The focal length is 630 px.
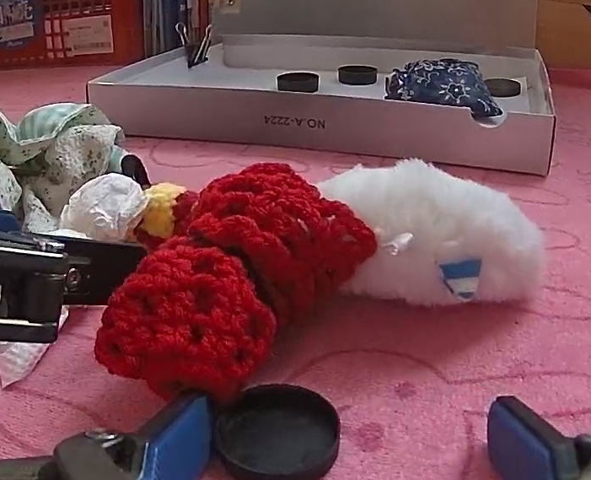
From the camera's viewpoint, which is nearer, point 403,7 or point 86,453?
point 86,453

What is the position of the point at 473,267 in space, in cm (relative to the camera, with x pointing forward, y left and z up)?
(19.2, -5.6, -0.9)

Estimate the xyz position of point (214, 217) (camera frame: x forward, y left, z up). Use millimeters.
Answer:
(184, 24, 7)

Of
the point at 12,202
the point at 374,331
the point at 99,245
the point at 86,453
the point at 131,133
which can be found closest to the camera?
the point at 86,453

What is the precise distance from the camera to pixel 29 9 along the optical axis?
2.197 feet

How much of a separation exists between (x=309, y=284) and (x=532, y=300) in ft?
0.297

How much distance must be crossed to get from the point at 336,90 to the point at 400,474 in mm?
384

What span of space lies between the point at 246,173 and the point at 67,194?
125 mm

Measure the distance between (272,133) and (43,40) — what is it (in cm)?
46.0

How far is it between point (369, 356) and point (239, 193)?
6.5 cm

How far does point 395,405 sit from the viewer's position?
0.175 m

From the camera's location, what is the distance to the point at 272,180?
0.194 m

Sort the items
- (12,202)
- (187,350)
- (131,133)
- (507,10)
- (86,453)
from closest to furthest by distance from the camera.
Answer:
(86,453) < (187,350) < (12,202) < (131,133) < (507,10)

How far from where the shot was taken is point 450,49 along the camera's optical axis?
52.6 centimetres

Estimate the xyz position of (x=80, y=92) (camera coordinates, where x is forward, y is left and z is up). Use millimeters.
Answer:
(537, 196, 133)

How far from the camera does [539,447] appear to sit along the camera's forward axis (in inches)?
3.86

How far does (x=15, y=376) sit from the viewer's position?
0.184 m

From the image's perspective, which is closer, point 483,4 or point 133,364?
point 133,364

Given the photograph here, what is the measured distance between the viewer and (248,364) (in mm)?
157

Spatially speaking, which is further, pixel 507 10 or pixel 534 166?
pixel 507 10

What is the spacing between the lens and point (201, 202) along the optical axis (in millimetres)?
190

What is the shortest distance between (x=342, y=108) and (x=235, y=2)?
0.310m

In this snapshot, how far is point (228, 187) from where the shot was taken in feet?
0.630
